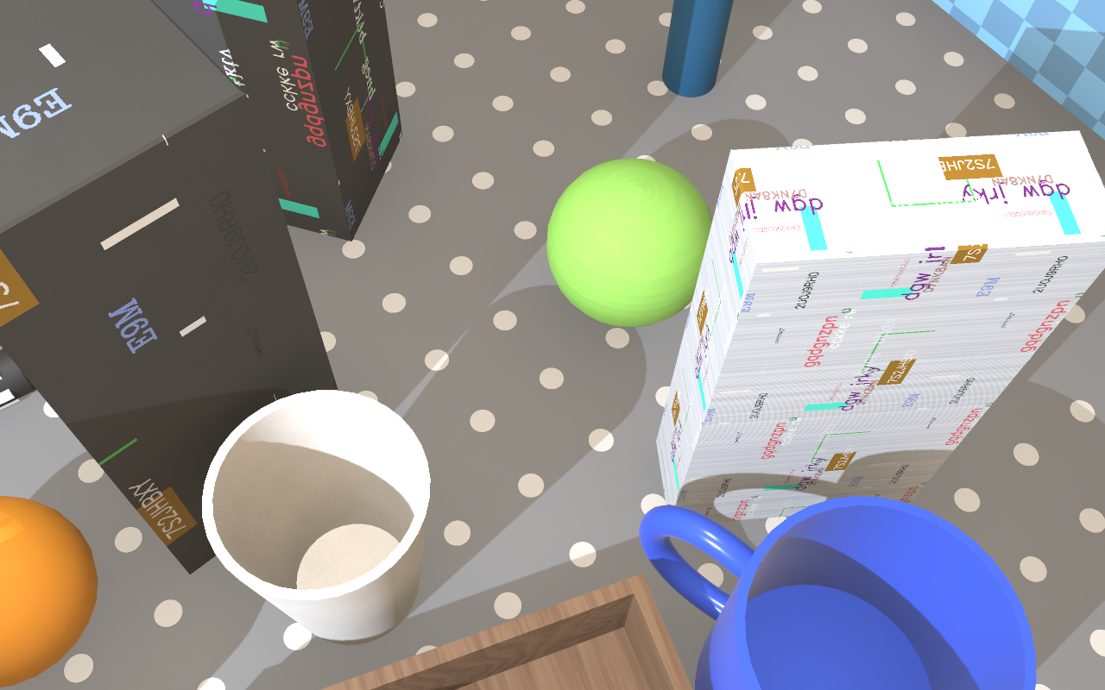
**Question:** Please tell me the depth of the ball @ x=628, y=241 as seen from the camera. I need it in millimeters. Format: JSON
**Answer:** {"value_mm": 393}

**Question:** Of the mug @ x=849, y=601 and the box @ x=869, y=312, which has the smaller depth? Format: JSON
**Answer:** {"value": "box"}

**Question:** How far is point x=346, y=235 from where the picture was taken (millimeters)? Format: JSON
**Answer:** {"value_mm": 460}

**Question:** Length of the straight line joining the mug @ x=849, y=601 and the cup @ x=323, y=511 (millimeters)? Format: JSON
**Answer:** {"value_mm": 190}

